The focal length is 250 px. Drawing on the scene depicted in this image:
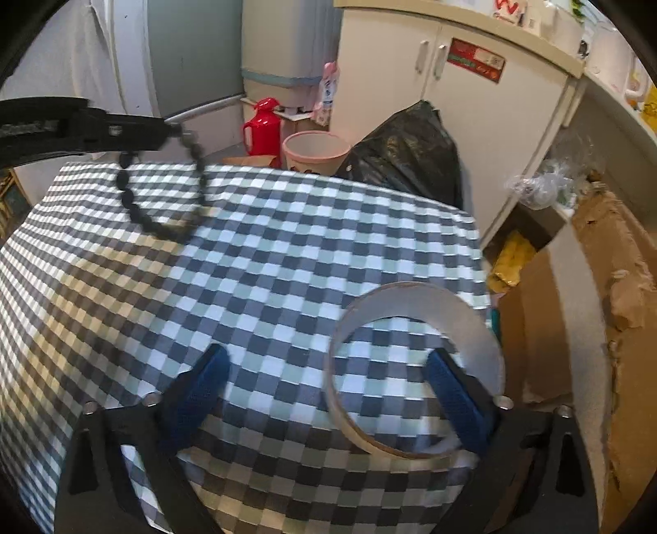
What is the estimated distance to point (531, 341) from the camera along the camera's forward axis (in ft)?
0.428

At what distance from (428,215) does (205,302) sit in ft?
0.546

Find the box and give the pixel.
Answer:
[608,312]

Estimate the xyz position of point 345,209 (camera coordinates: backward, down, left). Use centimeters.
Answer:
(-18.2, -4.9, -1.2)

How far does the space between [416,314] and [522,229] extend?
95.6 cm

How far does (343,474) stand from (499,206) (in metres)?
0.696

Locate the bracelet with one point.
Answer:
(164, 193)

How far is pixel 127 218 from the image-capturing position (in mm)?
168

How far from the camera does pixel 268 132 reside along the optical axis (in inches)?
32.05

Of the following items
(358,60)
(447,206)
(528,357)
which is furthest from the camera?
(358,60)

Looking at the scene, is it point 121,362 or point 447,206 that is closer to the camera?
point 121,362

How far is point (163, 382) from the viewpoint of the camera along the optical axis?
0.336ft

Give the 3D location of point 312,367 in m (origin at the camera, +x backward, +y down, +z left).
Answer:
(-0.118, 0.045, 0.008)

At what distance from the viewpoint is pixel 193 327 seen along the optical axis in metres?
0.123

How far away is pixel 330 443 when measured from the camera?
97mm

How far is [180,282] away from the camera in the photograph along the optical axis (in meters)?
0.139

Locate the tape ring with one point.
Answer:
[415,370]

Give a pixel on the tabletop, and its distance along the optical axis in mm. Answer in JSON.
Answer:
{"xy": [267, 255], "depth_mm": 158}

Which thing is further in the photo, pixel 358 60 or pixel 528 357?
pixel 358 60

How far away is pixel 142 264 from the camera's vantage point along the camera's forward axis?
0.144 meters

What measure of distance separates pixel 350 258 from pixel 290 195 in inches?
2.91
